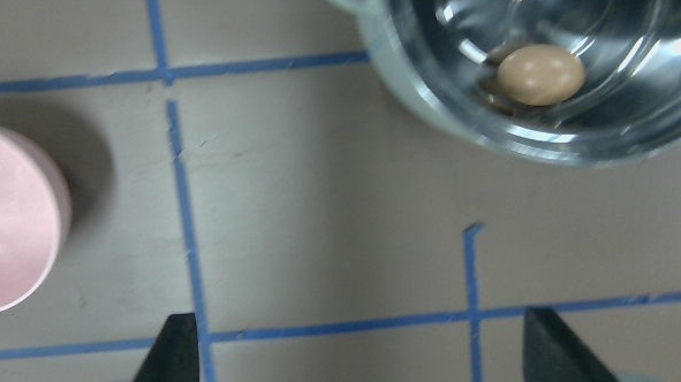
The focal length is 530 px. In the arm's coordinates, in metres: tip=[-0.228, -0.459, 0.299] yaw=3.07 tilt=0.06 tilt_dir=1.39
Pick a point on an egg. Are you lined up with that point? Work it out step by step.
Egg: pixel (540, 74)
Where the gripper would land: (332, 143)
Offset right in the image ≈ 0.136 m
Offset up in the image ≈ 0.063 m
Image right, in the arm's axes = (cos(yaw), sin(yaw)) = (cos(3.07), sin(3.07)) = (-0.997, 0.072)
Image up, in the arm's axes = (-sin(yaw), cos(yaw)) = (-0.072, -0.997)
Move = offset right × image right + offset up × image up = 0.136 × (-0.997, 0.072) + 0.063 × (-0.072, -0.997) = (-0.140, -0.053) m
Target = tip + move = (-0.228, -0.459) + (-0.140, -0.053) = (-0.368, -0.512) m
Length of the move = √((-0.140)² + (-0.053)²) = 0.150 m
Lined up (within 0.02 m)? 0.150 ≥ 0.02, so no
